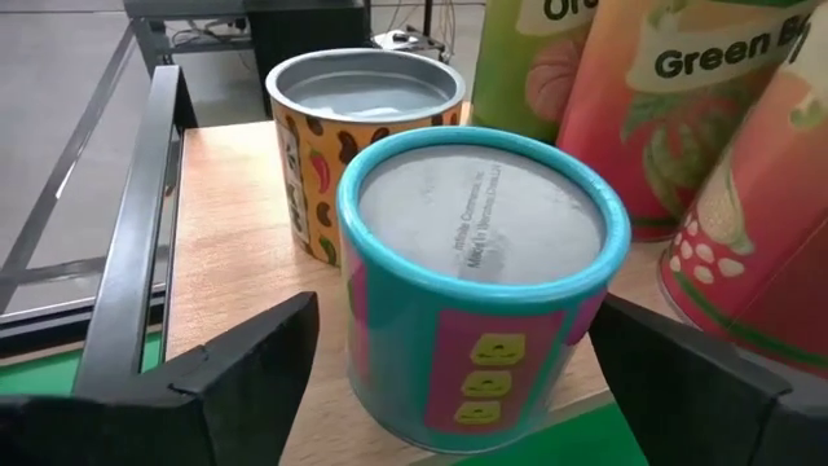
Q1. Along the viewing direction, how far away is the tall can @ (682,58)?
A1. 12.8 centimeters

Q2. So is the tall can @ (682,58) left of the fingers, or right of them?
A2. right

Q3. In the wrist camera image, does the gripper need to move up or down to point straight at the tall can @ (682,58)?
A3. up

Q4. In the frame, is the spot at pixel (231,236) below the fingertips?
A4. no

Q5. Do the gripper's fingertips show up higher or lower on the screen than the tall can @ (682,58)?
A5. lower

